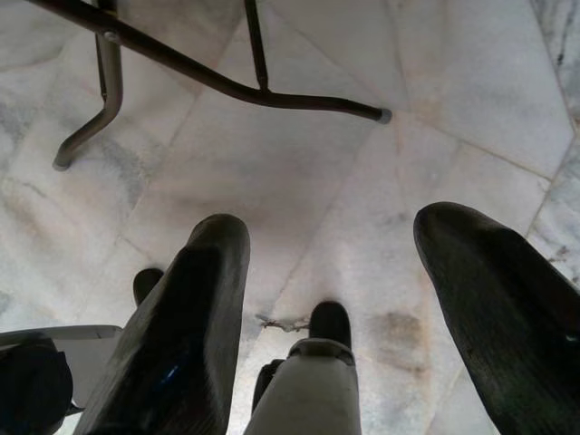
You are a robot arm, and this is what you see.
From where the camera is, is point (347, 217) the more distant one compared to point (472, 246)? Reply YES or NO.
YES

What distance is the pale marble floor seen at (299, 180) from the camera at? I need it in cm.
65.2

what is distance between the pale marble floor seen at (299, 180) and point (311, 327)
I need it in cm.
25.4

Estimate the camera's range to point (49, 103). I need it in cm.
72.4

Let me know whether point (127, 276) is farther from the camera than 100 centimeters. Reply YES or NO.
NO

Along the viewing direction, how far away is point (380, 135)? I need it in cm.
64.8

